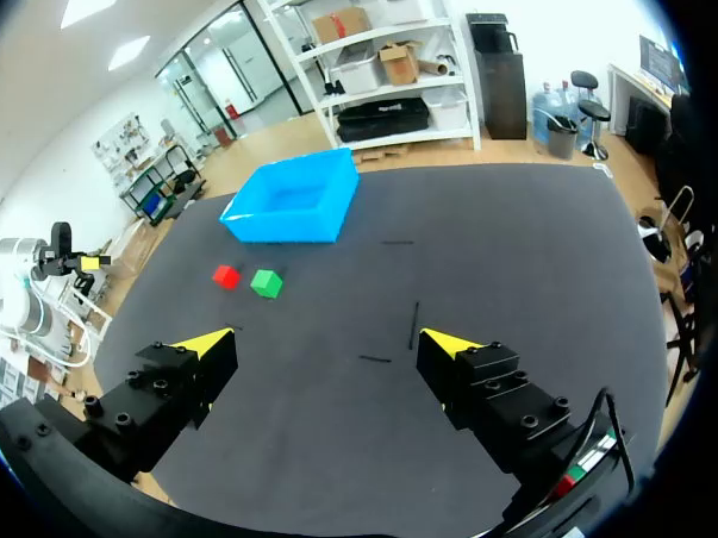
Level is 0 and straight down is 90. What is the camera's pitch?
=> about 51 deg
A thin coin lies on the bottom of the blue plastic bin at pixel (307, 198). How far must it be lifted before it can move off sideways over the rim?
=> about 3 inches
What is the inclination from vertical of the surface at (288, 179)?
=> about 5 deg
